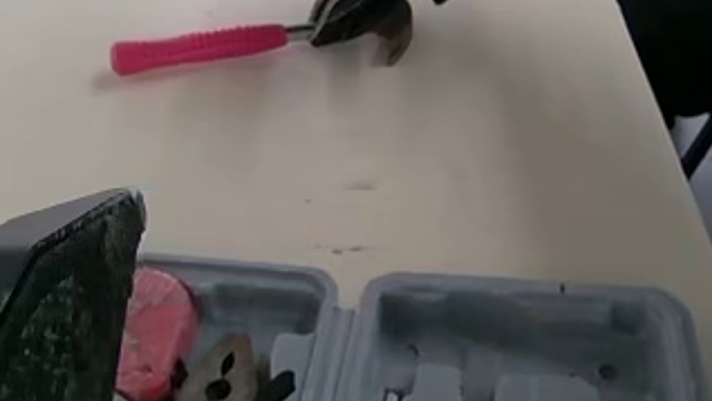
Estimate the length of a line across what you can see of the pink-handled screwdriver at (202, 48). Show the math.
Physical span ≈ 11.4 cm
Opposite edges: (110, 60), (310, 35)
Apparent span = √((310 − 110)² + (60 − 35)²) = 202 px
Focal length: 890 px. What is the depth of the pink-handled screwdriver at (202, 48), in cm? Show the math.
Depth = focal length × physical span / apparent span = 890 × 11.4 / 202 = 50.2 cm
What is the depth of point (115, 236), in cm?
9.5
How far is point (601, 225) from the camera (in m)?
0.37
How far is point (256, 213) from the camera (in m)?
0.40
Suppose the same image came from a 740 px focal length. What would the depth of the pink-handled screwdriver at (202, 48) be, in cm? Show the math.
Depth = focal length × physical span / apparent span = 740 × 11.4 / 202 = 41.8 cm
